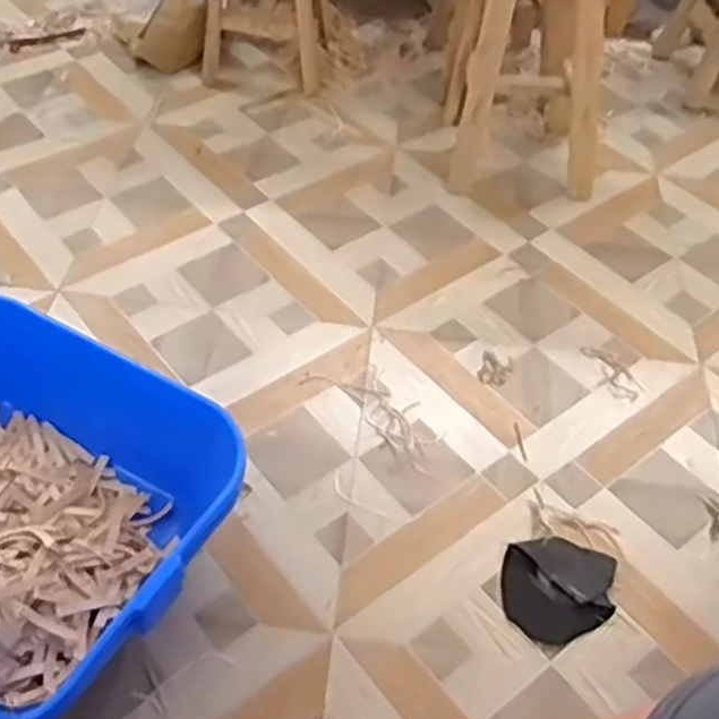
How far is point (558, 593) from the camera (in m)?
1.177
